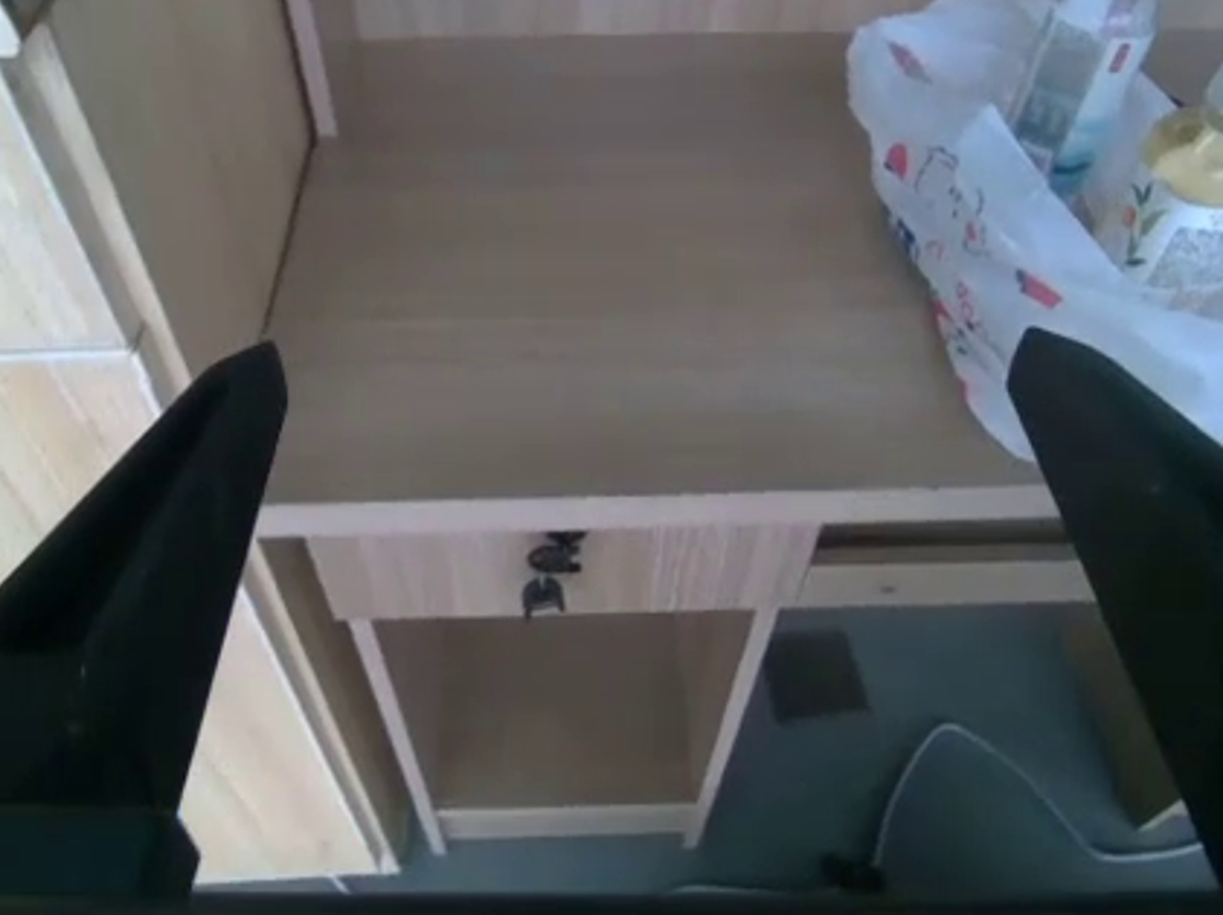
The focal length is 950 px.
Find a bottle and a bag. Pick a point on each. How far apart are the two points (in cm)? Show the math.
Bottle: pixel (1099, 24), depth ≈ 50.2 cm
Bag: pixel (1015, 265), depth ≈ 45.3 cm
Gap in the image plane ≈ 15.3 cm
Depth gap = 50.2 - 45.3 = 4.9 cm
Distance = sqrt(gap in the image plane^2 + depth gap^2) = sqrt(15.3^2 + 4.9^2) = 16.1 cm
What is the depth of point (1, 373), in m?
0.415
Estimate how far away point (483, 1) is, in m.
0.749
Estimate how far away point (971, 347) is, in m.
0.510
